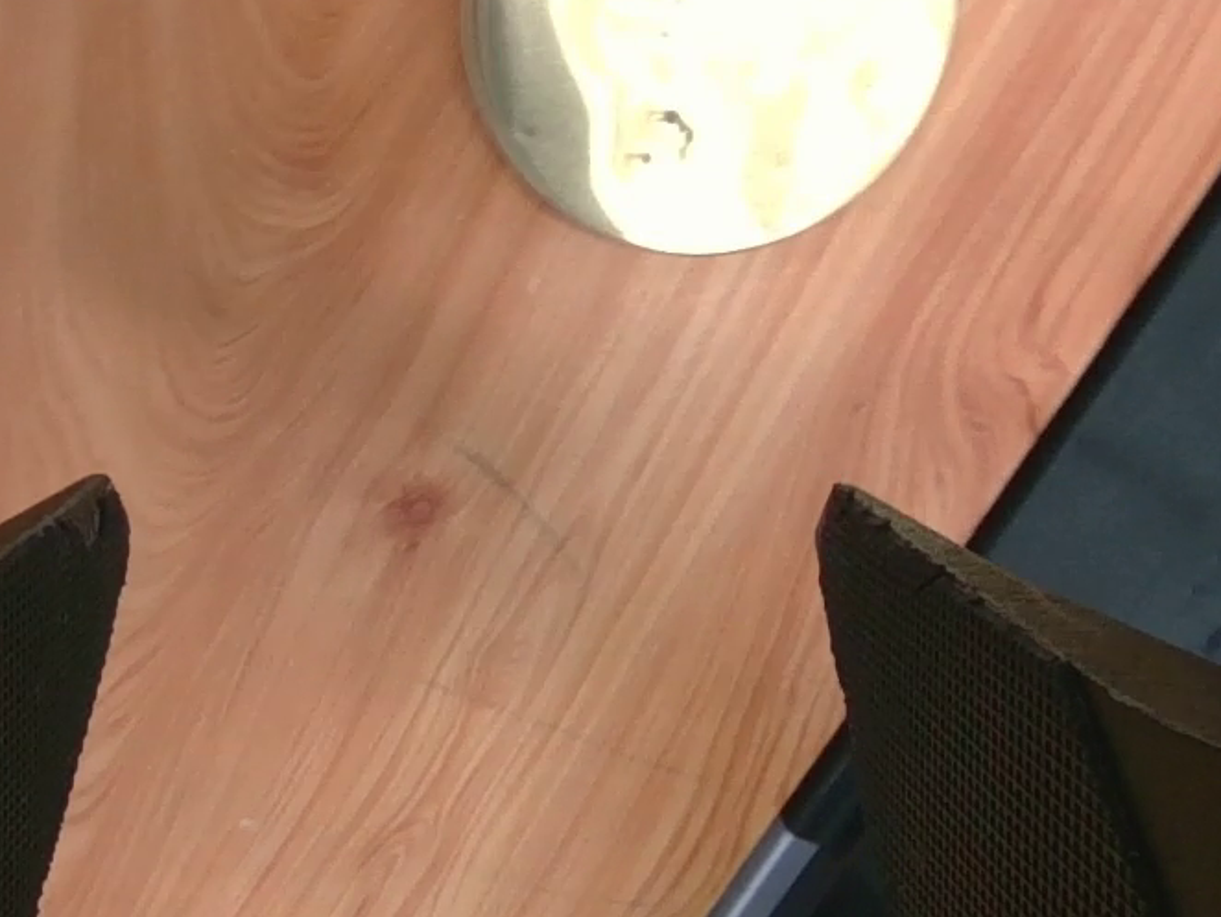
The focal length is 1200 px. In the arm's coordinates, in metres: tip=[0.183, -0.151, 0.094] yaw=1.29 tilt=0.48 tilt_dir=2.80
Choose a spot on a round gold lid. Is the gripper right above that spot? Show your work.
Round gold lid: at (712, 2)
Spot straight below the gripper: (459, 285)
Gap right in the image ≈ 0.042 m
Gap up in the image ≈ 0.055 m
Image right, in the arm's axes = (cos(yaw), sin(yaw)) = (cos(1.29), sin(1.29)) = (0.277, 0.961)
Image up, in the arm's axes = (-sin(yaw), cos(yaw)) = (-0.961, 0.277)
Move = gap right · image right + gap up · image up = 0.042 · (0.277, 0.961) + 0.055 · (-0.961, 0.277) = (-0.041, 0.056) m
Goal = tip + move = (0.183, -0.151) + (-0.041, 0.056) = (0.142, -0.095) m
Length of the move = √((-0.041)² + 0.056²) = 0.069 m
Lined up (within 0.02 m)? 0.069 ≥ 0.02, so no
